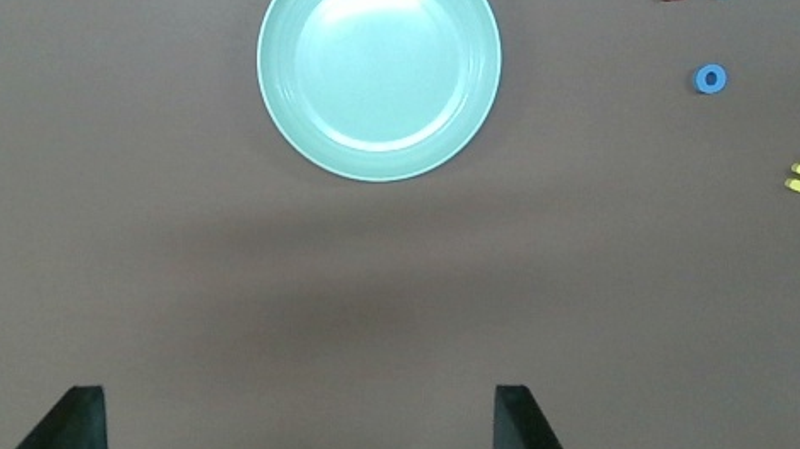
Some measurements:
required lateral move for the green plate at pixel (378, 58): Right.
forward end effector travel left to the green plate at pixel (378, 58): 40 cm.
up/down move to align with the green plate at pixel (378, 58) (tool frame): 11 cm up.
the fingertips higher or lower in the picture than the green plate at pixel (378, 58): Lower.
